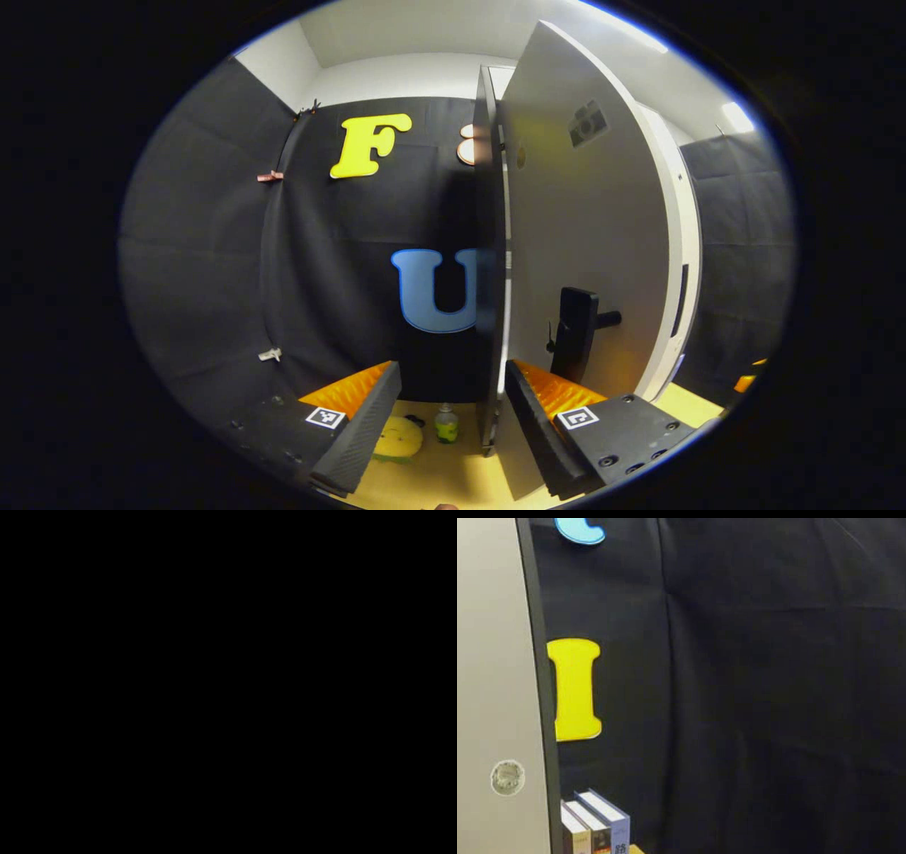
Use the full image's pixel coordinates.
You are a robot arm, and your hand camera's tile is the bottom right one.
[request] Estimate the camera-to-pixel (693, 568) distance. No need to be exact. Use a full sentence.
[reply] In this image, the depth of pixel (693, 568) is roughly 108 centimeters.
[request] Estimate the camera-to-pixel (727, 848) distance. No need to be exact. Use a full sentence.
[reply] In this image, the depth of pixel (727, 848) is roughly 97 centimeters.
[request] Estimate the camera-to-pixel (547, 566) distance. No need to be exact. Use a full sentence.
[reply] In this image, the depth of pixel (547, 566) is roughly 89 centimeters.
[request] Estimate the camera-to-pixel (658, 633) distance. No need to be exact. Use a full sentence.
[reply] In this image, the depth of pixel (658, 633) is roughly 113 centimeters.
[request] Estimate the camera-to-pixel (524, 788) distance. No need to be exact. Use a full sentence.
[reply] In this image, the depth of pixel (524, 788) is roughly 39 centimeters.
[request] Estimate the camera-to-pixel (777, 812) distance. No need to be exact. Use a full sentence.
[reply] In this image, the depth of pixel (777, 812) is roughly 88 centimeters.
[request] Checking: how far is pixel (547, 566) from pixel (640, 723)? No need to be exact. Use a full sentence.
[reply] The Euclidean distance from pixel (547, 566) to pixel (640, 723) measures 56 centimeters.
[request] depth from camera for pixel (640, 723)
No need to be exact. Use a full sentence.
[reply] From the lens, pixel (640, 723) is about 107 centimeters away.
